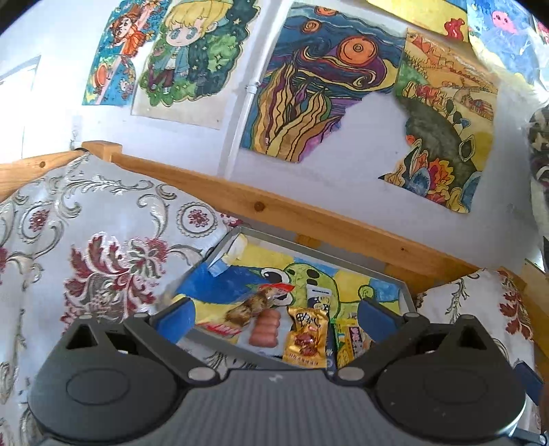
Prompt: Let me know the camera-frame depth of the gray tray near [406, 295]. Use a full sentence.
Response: The gray tray near [406, 295] sits 43.3 centimetres from the camera.

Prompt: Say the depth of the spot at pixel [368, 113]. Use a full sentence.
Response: The range from the camera to the spot at pixel [368, 113] is 44.3 centimetres.

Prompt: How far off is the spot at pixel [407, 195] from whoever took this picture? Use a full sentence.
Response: The camera is separated from the spot at pixel [407, 195] by 48.2 centimetres.

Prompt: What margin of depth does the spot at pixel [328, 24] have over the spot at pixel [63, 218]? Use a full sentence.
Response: The spot at pixel [328, 24] is farther from the camera than the spot at pixel [63, 218] by 12.4 centimetres.

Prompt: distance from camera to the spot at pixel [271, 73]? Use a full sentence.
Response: The spot at pixel [271, 73] lies at roughly 44.3 centimetres from the camera.

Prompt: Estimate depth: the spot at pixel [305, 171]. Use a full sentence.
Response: The spot at pixel [305, 171] lies at roughly 50.3 centimetres from the camera.

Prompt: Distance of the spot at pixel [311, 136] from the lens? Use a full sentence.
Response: In this image, the depth of the spot at pixel [311, 136] is roughly 47.8 centimetres.

